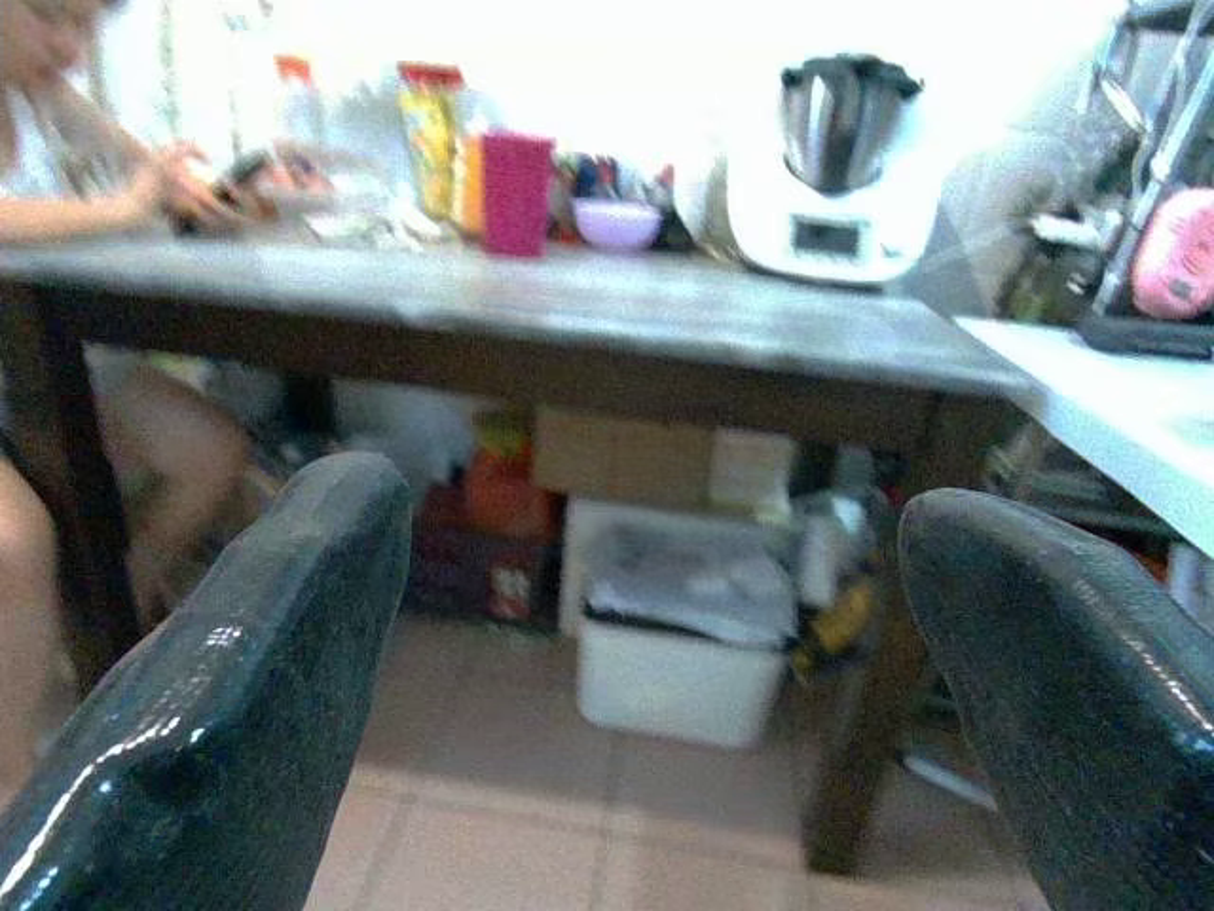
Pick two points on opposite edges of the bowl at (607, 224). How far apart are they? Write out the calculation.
Physical span ~ 12.8 cm
Endpoints: (576, 222), (659, 228)
Span in pixels = sqrt((659 - 576)**2 + (228 - 222)**2) = 83 px
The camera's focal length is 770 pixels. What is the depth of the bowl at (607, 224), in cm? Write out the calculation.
Distance = focal length * physical span / span in pixels = 770 * 12.8 / 83 = 118.7 cm
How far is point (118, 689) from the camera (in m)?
0.058
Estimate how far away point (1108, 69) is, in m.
1.131
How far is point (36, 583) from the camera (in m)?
0.904
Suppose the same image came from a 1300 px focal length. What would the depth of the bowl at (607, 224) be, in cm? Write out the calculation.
Distance = focal length * physical span / span in pixels = 1300 * 12.8 / 83 = 200.5 cm
